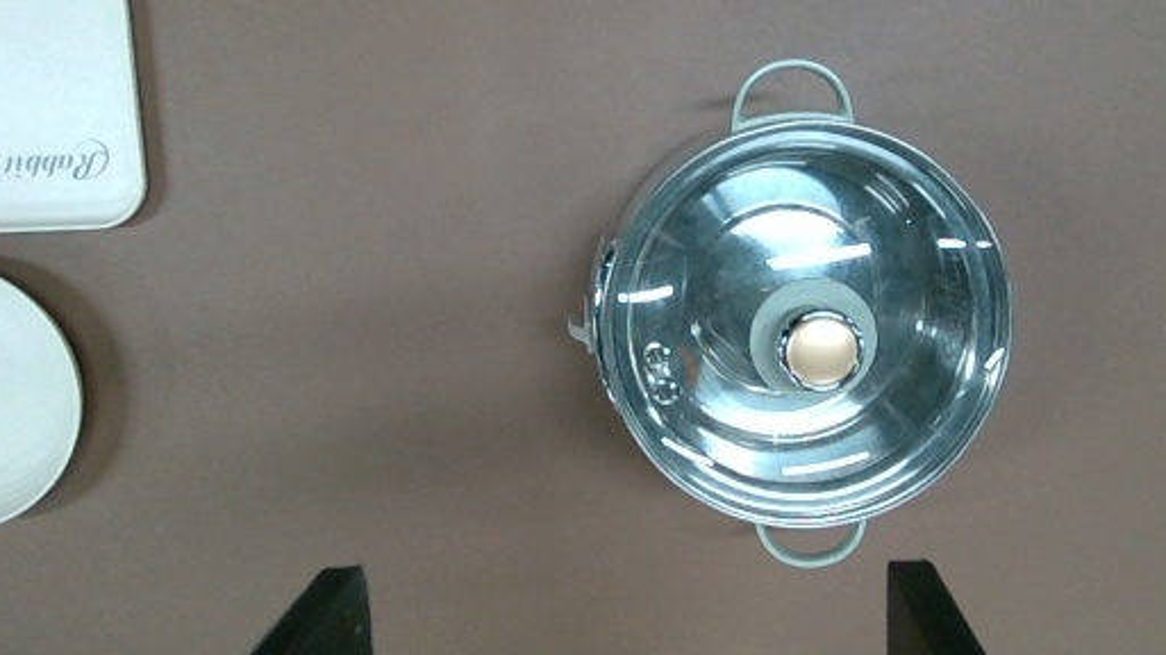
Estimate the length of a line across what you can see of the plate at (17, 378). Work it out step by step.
Real size: about 16.0 cm
Opposite edges: (18, 289), (18, 515)
Size in pixels = 515 - 289 = 226 px
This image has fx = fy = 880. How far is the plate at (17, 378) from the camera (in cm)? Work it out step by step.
Distance from the camera = focal length * real size / size in pixels = 880 * 16.0 / 226 = 62.3 cm
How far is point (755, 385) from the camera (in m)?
0.56
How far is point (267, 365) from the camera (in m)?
0.64
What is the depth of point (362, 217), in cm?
62.6
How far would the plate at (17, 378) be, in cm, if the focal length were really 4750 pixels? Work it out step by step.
Distance from the camera = focal length * real size / size in pixels = 4750 * 16.0 / 226 = 336.3 cm
